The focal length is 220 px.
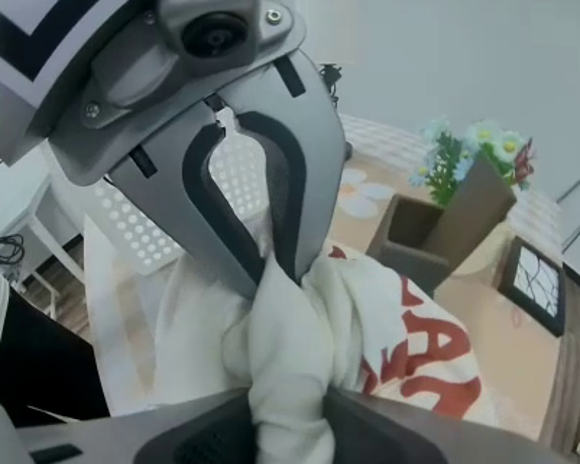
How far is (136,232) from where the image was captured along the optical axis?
0.775 ft

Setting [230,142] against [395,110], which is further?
[395,110]

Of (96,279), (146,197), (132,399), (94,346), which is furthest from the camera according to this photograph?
(96,279)

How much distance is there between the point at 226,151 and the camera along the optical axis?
261mm

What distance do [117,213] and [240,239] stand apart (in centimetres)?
18.7

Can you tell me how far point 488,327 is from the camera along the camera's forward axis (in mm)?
179

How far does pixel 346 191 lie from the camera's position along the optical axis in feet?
1.280

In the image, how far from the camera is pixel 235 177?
0.288 meters

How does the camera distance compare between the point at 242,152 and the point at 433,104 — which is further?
the point at 433,104

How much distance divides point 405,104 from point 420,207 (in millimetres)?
1868

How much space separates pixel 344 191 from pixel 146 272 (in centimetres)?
34.1

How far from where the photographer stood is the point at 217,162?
10.41 inches

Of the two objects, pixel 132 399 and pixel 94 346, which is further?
pixel 94 346

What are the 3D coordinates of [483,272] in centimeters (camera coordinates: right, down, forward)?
(26.4, 4.3, 23.5)

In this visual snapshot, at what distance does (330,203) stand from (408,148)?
22.78 inches

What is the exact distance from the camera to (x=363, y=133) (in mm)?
660

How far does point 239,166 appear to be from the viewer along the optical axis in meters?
0.284

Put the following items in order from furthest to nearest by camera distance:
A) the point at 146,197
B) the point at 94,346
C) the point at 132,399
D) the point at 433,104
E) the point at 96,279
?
the point at 433,104 > the point at 96,279 > the point at 94,346 > the point at 132,399 > the point at 146,197

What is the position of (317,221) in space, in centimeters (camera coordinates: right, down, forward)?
(1.6, -0.6, 13.1)

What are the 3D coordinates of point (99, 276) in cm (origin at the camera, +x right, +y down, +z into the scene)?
(-30.2, 5.6, 27.7)

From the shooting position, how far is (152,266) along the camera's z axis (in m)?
0.263

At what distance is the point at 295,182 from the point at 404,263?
0.335 feet

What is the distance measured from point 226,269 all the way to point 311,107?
11.1cm
